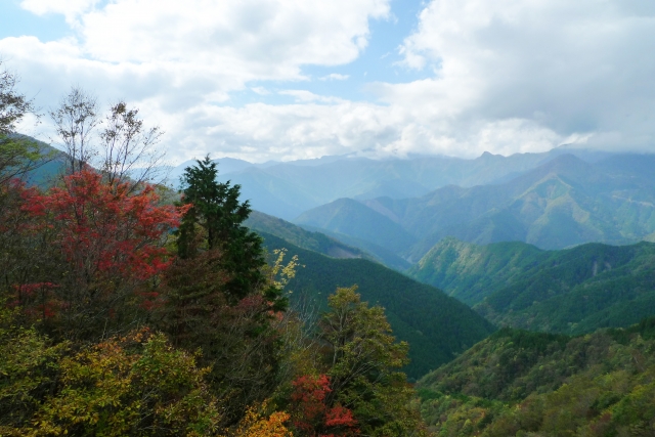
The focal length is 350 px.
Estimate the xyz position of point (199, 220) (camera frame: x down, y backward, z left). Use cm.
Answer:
(13, -2214, 810)

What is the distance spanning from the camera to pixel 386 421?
24.7 metres

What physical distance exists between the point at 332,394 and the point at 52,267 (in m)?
19.1

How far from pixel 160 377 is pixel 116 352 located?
5.51 ft

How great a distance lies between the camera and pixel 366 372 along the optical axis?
90.2 ft

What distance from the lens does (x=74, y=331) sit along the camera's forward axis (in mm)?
14078

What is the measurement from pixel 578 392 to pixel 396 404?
2144 inches

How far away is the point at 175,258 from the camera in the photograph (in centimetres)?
1967

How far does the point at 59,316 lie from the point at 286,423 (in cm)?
1318

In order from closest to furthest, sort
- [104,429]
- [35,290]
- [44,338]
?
[104,429]
[44,338]
[35,290]

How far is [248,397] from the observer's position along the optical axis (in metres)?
18.5

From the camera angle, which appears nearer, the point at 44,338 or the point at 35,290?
the point at 44,338

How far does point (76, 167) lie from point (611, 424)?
62.0 metres

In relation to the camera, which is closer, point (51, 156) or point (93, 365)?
point (93, 365)

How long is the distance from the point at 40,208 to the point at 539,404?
8070 centimetres

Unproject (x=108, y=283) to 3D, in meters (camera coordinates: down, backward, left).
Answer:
(2.97, -15.95, 9.92)

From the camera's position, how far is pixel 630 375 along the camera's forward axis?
66125 mm

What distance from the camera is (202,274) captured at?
18.0 metres

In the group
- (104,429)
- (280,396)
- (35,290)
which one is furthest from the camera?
(280,396)

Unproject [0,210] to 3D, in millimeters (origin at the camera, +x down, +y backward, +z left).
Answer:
(-392, -16812, 15649)

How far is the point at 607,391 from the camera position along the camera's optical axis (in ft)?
178

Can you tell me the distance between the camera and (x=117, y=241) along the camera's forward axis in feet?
56.0
